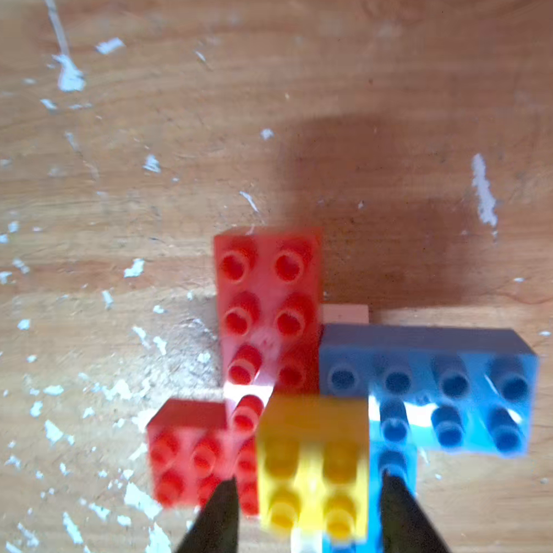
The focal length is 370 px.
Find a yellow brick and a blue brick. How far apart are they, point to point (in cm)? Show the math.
Yellow brick: pixel (311, 437), depth ≈ 9.7 cm
Blue brick: pixel (447, 384), depth ≈ 10.9 cm
Offset across the image ≈ 4.1 cm
Depth offset = 10.9 − 9.7 = 1.2 cm
Total distance = √(offset across the image² + depth offset²) = √(4.1² + 1.2²) = 4.3 cm
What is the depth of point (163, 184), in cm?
16.8
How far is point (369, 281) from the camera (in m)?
0.173
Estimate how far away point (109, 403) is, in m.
0.197
